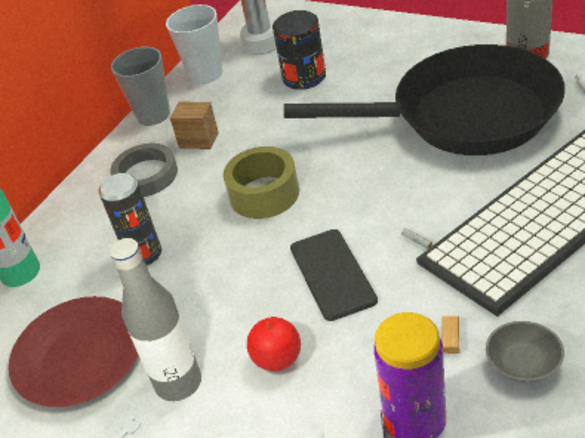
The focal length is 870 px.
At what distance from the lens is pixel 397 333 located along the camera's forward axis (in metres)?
0.856

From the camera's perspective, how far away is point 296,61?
55.09 inches

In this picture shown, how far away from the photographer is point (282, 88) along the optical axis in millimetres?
1455

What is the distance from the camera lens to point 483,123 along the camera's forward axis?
4.263 ft

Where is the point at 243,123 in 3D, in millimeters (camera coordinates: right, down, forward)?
(-80, -155, 1399)

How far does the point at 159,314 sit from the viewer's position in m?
0.925

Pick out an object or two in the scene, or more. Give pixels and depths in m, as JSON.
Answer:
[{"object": "plate", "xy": [71, 352], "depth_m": 1.093}, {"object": "pan", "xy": [465, 99], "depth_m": 1.347}, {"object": "jar", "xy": [410, 378], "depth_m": 0.844}]

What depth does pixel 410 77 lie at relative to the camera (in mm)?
1354

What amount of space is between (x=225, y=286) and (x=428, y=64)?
1.648 feet

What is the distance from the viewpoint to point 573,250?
1.090 meters

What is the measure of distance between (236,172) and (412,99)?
0.304 meters

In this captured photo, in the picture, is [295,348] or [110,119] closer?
[295,348]

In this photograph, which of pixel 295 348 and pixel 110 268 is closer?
pixel 295 348

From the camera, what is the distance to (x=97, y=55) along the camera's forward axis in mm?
1599

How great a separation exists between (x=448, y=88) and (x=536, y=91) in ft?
0.435

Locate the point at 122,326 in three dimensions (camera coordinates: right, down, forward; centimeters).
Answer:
(-22.0, 13.8, 110.3)

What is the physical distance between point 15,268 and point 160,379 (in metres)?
0.323
